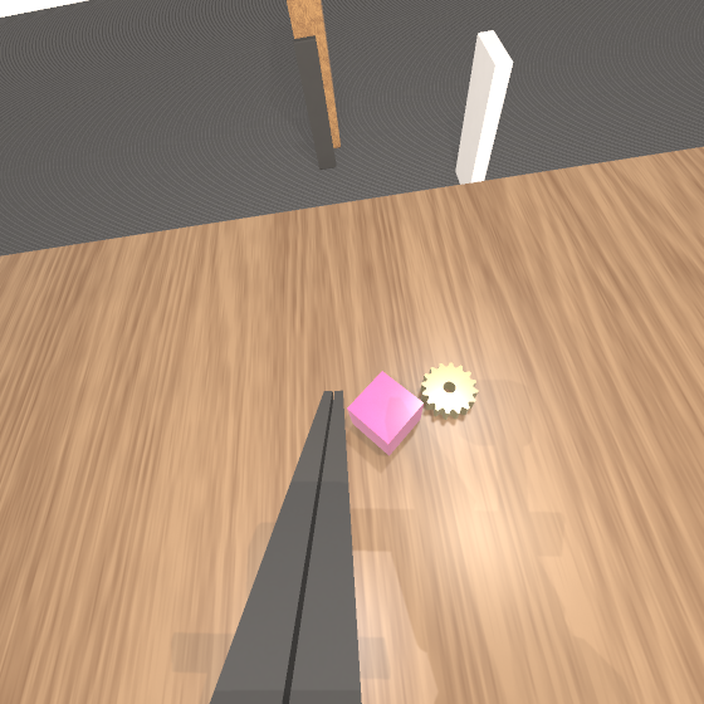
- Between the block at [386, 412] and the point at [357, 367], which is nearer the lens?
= block at [386, 412]
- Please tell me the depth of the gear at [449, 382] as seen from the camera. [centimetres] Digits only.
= 28.3
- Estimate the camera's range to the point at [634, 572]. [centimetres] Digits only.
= 22.5
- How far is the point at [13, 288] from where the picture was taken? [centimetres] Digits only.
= 40.7
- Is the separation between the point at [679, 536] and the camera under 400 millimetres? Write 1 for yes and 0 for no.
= 1
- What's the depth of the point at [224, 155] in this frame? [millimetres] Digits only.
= 1912
